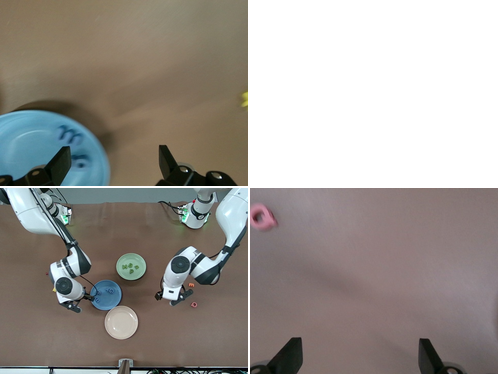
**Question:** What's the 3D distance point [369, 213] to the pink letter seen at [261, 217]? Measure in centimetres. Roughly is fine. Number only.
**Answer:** 15

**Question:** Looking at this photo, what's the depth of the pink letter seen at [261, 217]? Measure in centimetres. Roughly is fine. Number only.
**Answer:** 28

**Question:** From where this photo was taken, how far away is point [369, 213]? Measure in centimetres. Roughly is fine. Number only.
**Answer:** 27

